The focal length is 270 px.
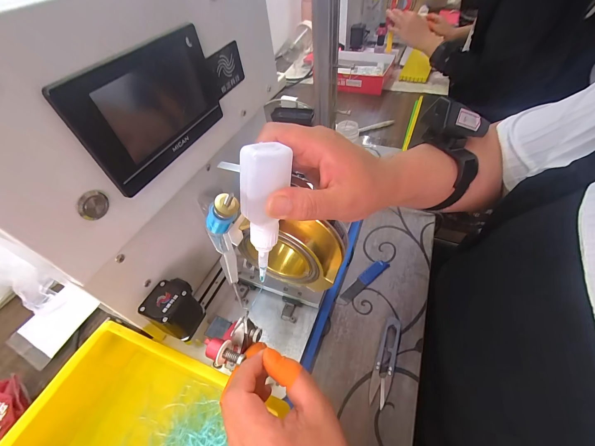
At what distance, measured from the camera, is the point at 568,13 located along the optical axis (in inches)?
24.07

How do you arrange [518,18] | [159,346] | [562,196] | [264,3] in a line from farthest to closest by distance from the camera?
[518,18]
[264,3]
[159,346]
[562,196]

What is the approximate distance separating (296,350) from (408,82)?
0.752 metres

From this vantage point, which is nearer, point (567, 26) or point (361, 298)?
point (361, 298)

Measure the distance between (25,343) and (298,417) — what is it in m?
0.419

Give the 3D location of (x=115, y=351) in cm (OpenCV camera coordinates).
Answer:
(-21.2, 14.9, 31.1)

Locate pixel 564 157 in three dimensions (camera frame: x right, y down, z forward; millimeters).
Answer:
(231, -56, 231)

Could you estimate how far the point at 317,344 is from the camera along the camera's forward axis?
0.341 meters

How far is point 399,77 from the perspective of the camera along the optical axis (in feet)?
2.487

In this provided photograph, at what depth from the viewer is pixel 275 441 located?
0.555 feet

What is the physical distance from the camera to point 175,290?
29.2 cm

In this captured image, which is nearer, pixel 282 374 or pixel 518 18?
pixel 282 374

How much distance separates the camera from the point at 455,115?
263mm

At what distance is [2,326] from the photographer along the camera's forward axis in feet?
1.288

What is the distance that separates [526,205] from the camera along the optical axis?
0.272 meters

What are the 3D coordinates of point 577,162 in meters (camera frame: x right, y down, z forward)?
(0.232, -0.050, 0.222)

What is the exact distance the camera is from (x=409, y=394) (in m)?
0.305

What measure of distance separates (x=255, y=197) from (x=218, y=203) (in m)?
0.077

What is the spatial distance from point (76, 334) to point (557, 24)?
3.624ft

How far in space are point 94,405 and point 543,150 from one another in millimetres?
544

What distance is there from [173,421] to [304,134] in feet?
1.104

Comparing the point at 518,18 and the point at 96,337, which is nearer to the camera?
the point at 96,337

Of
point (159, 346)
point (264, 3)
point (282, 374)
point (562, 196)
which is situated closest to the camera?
point (282, 374)
